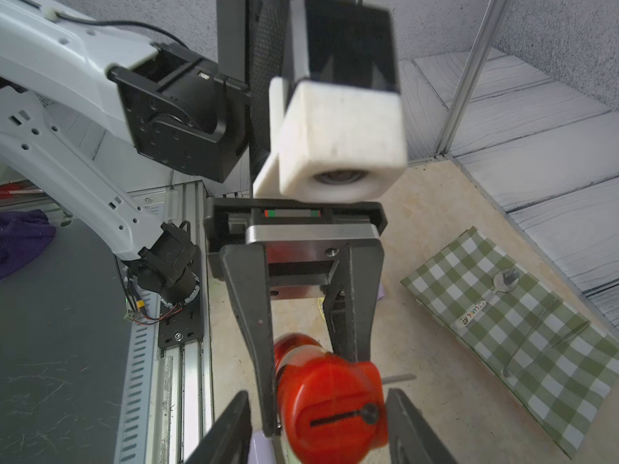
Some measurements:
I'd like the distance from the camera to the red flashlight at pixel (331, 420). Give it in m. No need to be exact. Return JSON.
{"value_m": 0.09}
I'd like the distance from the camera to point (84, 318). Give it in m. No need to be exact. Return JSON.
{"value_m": 0.48}
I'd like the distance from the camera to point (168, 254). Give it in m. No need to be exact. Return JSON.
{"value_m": 0.40}
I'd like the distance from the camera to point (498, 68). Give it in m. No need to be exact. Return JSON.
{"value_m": 0.61}
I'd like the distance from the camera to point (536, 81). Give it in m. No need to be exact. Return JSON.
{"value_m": 0.54}
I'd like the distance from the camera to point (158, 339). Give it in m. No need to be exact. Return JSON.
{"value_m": 0.44}
